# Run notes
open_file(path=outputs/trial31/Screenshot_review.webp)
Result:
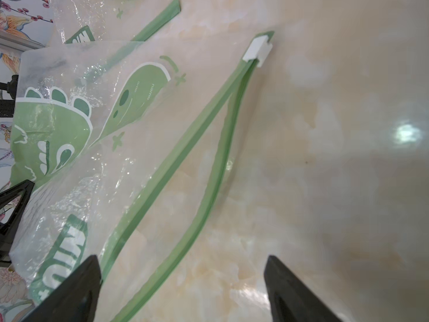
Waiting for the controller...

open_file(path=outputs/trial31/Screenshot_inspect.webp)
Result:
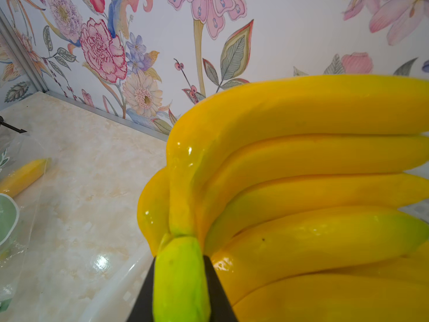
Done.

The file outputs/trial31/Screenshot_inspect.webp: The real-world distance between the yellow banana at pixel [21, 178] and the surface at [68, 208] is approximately 12.3 centimeters.
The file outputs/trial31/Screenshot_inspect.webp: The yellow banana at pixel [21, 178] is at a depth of 33.2 centimeters.
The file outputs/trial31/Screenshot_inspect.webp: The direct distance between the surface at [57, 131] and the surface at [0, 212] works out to 27.0 centimeters.
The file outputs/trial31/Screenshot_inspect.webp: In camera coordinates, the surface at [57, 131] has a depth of 47.3 centimeters.
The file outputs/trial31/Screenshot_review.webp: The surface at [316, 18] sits 11.6 centimeters from the camera.
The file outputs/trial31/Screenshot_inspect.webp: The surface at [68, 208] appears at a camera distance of 32.2 centimeters.
